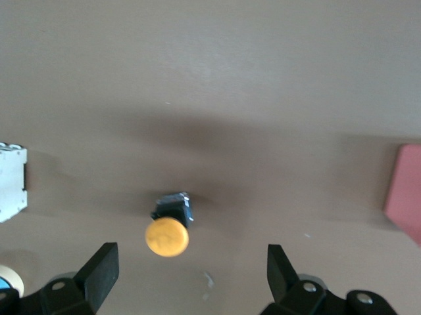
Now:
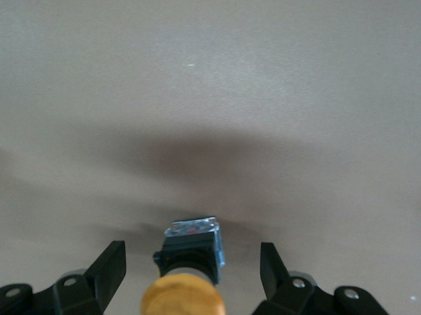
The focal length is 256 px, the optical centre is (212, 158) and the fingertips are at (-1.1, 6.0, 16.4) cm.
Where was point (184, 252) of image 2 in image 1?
[167, 212]
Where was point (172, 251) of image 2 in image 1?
[160, 211]
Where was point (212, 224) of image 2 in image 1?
[184, 196]
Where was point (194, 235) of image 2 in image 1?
[173, 203]
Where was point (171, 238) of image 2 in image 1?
[160, 204]
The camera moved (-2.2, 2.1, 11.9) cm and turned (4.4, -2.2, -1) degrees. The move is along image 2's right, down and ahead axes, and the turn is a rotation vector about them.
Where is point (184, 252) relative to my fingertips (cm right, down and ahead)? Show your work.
In image 1: (167, 212)
Lens distortion: small, but the shift is too small to rely on once the turn is undone
Depth: about 14.4 cm
Right of the camera = (x - centre x) * depth / focal length = (184 - 212) * 14.4 / 256 = -1.6 cm
Down from the camera = (y - centre y) * depth / focal length = (252 - 158) * 14.4 / 256 = 5.3 cm
Offset = (right, down, depth) - fingertips = (-1.6, 5.3, 14.4) - (-1.1, 6.0, 16.4) = (-0.5, -0.7, -2.0) cm
Would closing now pinch that exact spot? yes
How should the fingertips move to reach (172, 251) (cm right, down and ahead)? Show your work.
In image 1: (160, 211)
Lens distortion: small, but the shift is too small to rely on once the turn is undone
Depth: about 14.4 cm
Right of the camera = (x - centre x) * depth / focal length = (172 - 212) * 14.4 / 256 = -2.2 cm
Down from the camera = (y - centre y) * depth / focal length = (251 - 158) * 14.4 / 256 = 5.2 cm
Offset = (right, down, depth) - fingertips = (-2.2, 5.2, 14.4) - (-1.1, 6.0, 16.4) = (-1.1, -0.8, -2.0) cm
Would closing now pinch that exact spot? yes
